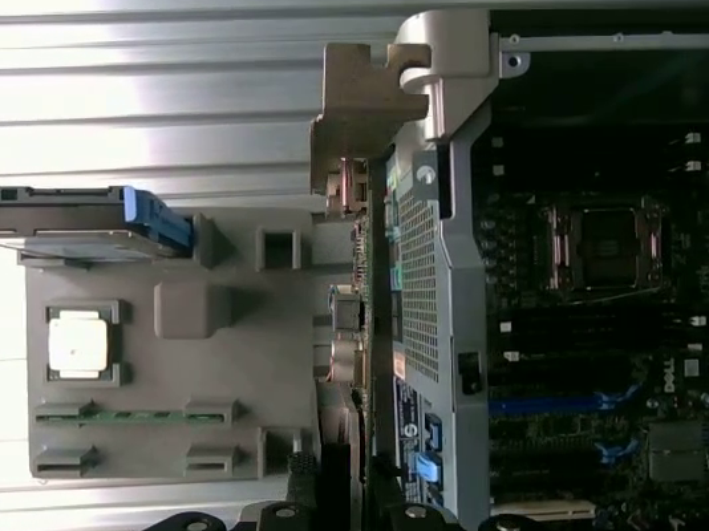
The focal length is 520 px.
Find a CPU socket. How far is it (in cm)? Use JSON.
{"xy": [606, 239], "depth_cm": 39.2}
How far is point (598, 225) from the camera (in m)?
0.392
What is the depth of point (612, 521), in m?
0.397
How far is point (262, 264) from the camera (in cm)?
36.4
